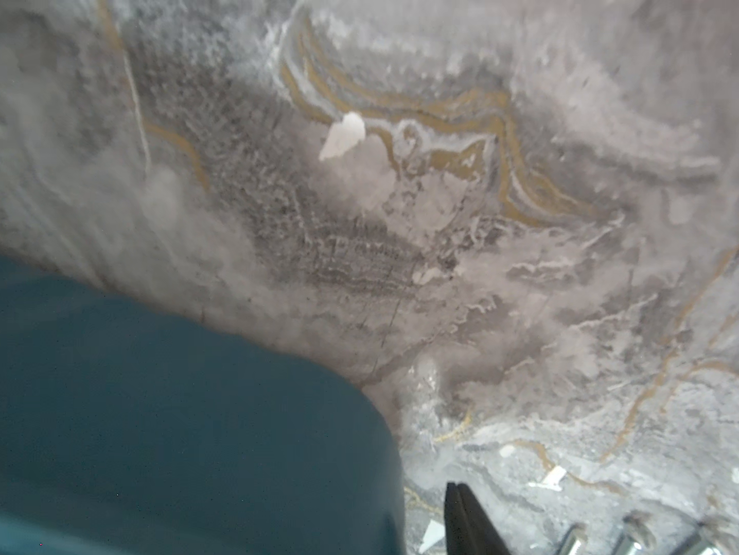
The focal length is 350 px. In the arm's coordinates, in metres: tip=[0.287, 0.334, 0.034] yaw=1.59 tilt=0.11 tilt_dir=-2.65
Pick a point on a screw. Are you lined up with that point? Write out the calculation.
Screw: pixel (571, 548)
Where the gripper would land: (408, 444)
Offset right in the image: about 0.060 m
Offset up in the image: about -0.041 m
Image right, in the arm's axes = (cos(yaw), sin(yaw)) = (cos(1.59), sin(1.59)) = (-0.019, 1.000)
Image up, in the arm's axes = (-sin(yaw), cos(yaw)) = (-1.000, -0.019)
Move = offset right * image right + offset up * image up = 0.060 * (-0.019, 1.000) + (-0.041) * (-1.000, -0.019) = (0.040, 0.061) m
New position = tip + move = (0.287, 0.334) + (0.040, 0.061) = (0.327, 0.395) m
Distance to move = sqrt(0.040^2 + 0.061^2) = 0.073 m
Lined up (within 0.02 m)? 0.073 >= 0.02, so no
